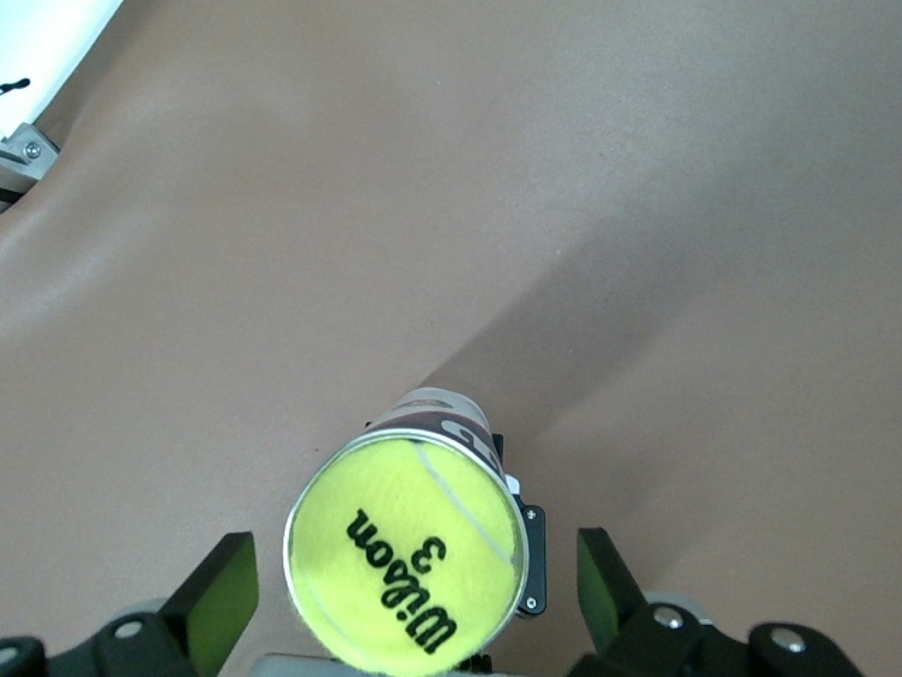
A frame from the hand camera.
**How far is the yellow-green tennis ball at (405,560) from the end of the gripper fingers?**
7 mm

